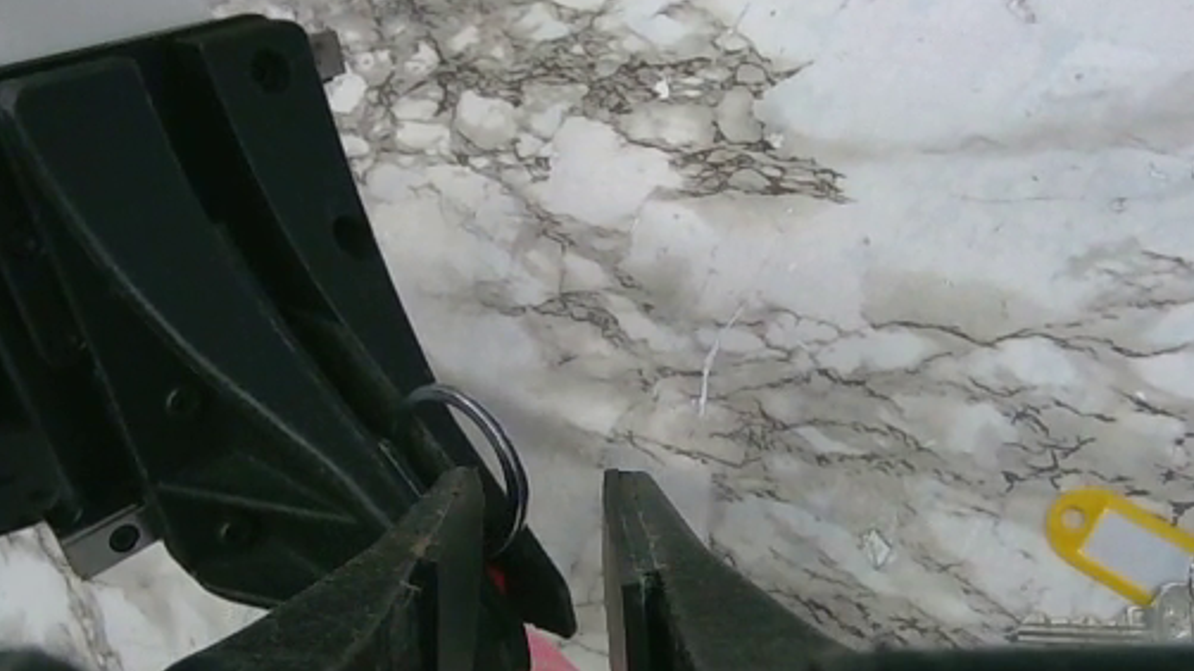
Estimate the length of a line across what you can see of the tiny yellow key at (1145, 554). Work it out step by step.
True size ≈ 2.3 cm
Endpoints: (1125, 598), (1162, 521)
Size in pixels = √((1162 - 1125)² + (598 - 521)²) = 85 px
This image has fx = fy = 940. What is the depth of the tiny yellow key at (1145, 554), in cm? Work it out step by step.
Depth = focal length · true size / size in pixels = 940 · 2.3 / 85 = 25.4 cm
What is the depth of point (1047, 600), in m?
0.25
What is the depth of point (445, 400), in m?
0.17
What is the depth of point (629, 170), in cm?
36.1
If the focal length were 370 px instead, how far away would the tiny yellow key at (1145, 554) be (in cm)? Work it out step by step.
Depth = focal length · true size / size in pixels = 370 · 2.3 / 85 = 10.0 cm
